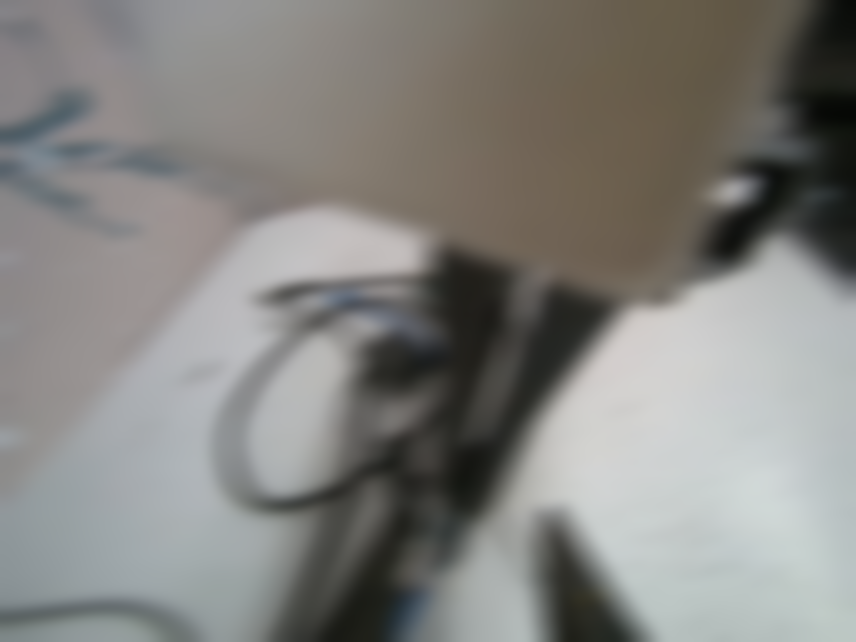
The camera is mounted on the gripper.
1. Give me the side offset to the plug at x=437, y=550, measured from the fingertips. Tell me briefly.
Something like 0.7 centimeters to the left.
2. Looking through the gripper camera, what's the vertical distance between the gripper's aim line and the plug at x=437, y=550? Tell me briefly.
I'd say 0.9 centimeters down.
